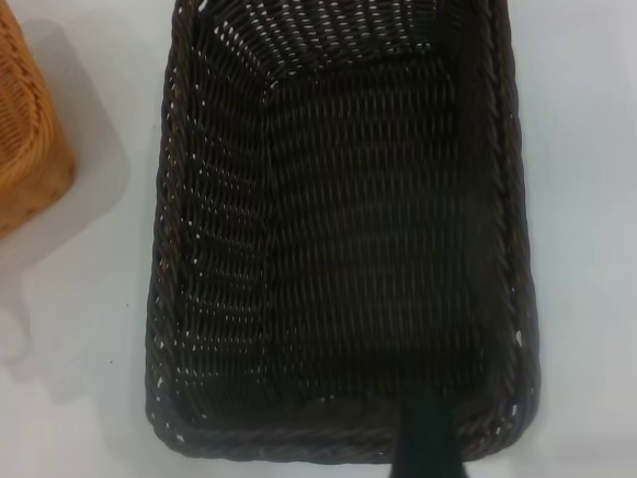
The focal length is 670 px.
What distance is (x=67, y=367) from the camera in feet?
1.47

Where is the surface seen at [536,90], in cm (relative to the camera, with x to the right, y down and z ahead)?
(13.9, -9.5, 43.4)

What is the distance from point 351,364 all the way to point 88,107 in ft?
0.93

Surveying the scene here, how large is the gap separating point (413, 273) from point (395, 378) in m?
0.06

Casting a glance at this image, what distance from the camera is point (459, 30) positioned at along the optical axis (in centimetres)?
41.0

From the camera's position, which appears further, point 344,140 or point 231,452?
point 344,140

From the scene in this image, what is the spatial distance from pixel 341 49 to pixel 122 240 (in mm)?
200

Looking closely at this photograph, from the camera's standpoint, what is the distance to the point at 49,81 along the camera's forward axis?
0.52 meters

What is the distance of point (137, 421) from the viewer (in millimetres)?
423

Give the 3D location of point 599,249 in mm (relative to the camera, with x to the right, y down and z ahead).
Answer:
(163, 6, 395)

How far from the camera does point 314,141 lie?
442mm

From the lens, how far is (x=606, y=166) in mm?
410

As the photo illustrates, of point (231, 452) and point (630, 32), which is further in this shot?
point (630, 32)

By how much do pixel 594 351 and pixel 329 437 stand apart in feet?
0.56

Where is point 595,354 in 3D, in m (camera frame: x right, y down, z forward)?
(0.154, 0.065, 0.377)

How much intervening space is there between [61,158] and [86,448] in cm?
19.2

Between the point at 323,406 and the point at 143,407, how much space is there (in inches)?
4.86

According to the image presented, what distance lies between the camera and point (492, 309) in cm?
32.6

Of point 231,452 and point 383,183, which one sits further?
point 383,183

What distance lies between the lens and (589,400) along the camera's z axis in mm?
371

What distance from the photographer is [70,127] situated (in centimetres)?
50.5
